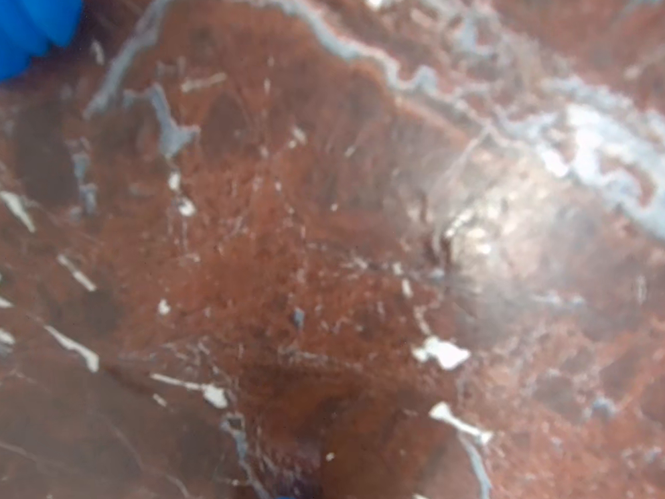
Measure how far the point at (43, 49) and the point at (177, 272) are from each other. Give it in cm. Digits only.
3.4

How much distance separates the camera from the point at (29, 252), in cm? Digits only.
7.0

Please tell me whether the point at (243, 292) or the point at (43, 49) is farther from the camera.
point at (243, 292)

